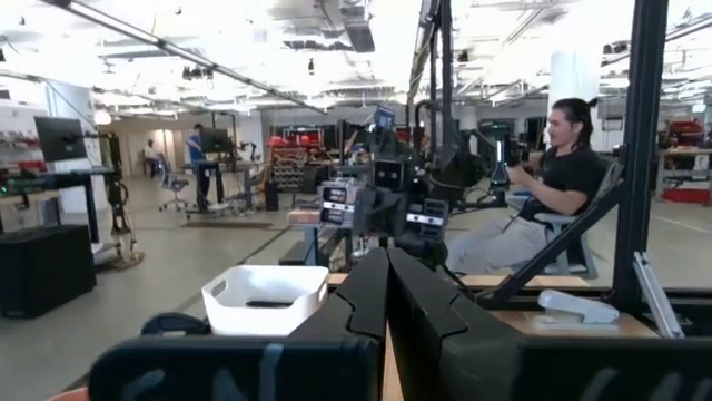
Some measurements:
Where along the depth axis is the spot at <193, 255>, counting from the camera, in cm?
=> The depth is 377.3 centimeters.
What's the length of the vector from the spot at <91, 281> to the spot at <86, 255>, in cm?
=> About 22.7 centimeters, straight-line.
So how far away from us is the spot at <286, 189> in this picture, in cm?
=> Depth: 528.6 centimeters.
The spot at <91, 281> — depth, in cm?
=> 300.7 centimeters from the camera.
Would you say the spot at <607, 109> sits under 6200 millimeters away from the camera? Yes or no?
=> yes
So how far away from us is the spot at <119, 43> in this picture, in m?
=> Maybe 4.475 meters.
